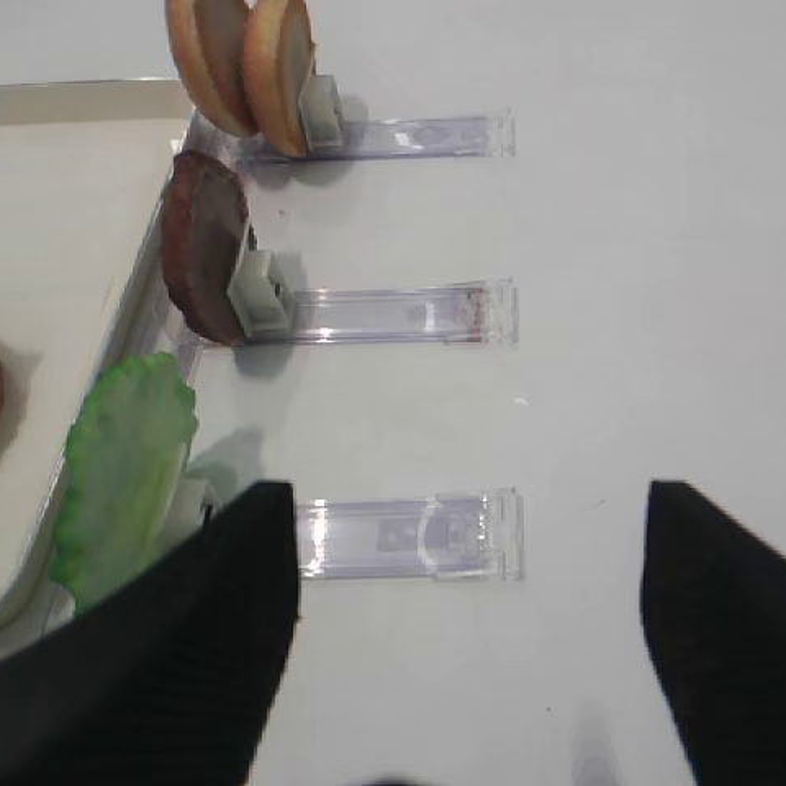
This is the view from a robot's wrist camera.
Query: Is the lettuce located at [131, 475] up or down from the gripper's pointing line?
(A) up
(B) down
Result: B
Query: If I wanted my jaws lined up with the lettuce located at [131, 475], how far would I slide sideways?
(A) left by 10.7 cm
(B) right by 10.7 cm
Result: A
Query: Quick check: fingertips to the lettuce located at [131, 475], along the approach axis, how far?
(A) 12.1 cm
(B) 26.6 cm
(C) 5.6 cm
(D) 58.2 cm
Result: A
